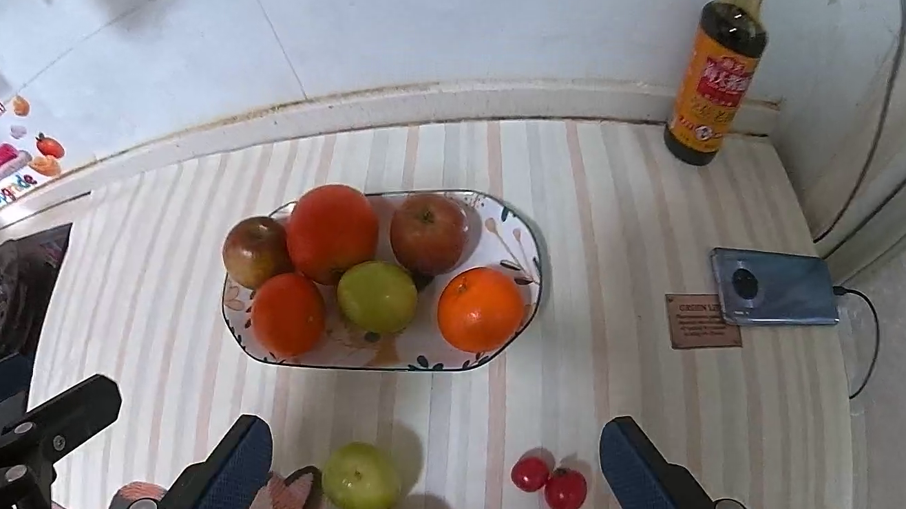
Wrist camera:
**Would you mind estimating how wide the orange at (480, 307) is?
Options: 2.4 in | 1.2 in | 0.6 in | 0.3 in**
2.4 in

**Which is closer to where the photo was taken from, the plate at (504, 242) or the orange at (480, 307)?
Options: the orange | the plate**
the orange

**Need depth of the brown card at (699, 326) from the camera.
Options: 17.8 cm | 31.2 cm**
31.2 cm

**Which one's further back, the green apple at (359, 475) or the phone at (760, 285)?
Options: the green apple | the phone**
the phone

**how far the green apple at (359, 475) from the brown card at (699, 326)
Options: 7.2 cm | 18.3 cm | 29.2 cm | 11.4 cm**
29.2 cm

